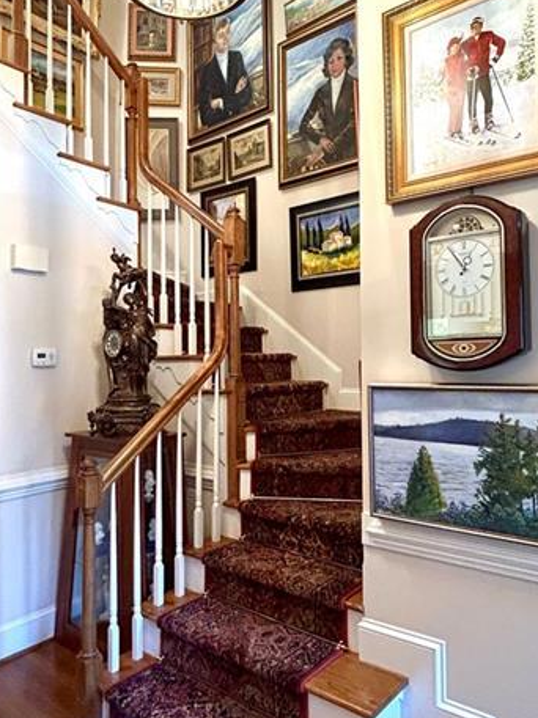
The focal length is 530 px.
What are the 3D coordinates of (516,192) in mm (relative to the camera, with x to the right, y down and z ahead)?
(737, -495, 1666)

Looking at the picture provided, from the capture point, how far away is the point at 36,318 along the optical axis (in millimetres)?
2853

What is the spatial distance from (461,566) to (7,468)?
2.23 meters

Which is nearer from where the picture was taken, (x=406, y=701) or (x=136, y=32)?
(x=406, y=701)

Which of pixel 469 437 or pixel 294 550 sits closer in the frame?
pixel 469 437

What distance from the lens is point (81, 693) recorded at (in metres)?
2.05

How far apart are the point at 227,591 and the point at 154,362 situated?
1374 millimetres

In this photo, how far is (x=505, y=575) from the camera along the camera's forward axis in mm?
1641

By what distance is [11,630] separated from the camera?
8.73ft

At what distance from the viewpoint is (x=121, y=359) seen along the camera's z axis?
2769mm

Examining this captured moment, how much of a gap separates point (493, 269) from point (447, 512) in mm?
768

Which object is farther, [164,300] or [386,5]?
[164,300]

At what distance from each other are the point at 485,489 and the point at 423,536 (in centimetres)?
28

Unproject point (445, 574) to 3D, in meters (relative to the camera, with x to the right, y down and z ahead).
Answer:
(0.58, 0.71, 1.76)

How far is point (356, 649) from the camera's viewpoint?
1.96 m

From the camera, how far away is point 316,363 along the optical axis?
3690 millimetres

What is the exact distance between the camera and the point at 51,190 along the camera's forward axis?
9.65ft

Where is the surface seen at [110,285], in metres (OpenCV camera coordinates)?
(-0.96, -0.44, 3.18)

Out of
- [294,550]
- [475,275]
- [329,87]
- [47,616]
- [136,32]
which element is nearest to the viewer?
[475,275]

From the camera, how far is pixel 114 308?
2.81 meters

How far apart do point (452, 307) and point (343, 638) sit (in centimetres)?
130

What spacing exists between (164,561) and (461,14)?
2.51 metres

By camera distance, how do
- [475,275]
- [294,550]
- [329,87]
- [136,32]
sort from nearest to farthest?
[475,275]
[294,550]
[329,87]
[136,32]
